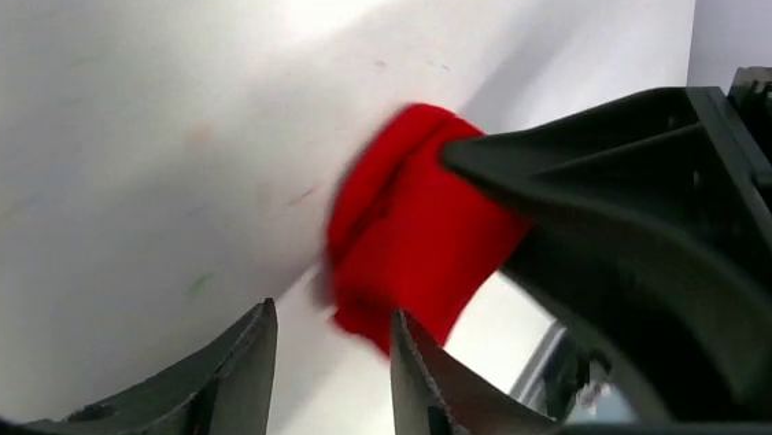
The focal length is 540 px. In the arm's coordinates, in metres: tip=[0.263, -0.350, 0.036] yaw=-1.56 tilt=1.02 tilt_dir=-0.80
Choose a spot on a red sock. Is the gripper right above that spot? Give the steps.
Red sock: at (416, 238)
Going straight down, the gripper lands at: (272, 298)
Gap right in the image: about 0.026 m
Gap up in the image: about 0.020 m
Image right, in the arm's axes = (cos(yaw), sin(yaw)) = (cos(-1.56), sin(-1.56)) = (0.011, -1.000)
Image up, in the arm's axes = (-sin(yaw), cos(yaw)) = (1.000, 0.011)
Move = gap right * image right + gap up * image up = 0.026 * (0.011, -1.000) + 0.020 * (1.000, 0.011) = (0.020, -0.026) m
New position = tip + move = (0.263, -0.350) + (0.020, -0.026) = (0.283, -0.376) m
Distance to move = sqrt(0.020^2 + (-0.026)^2) = 0.033 m
Lined up (within 0.02 m)? 0.033 >= 0.02, so no
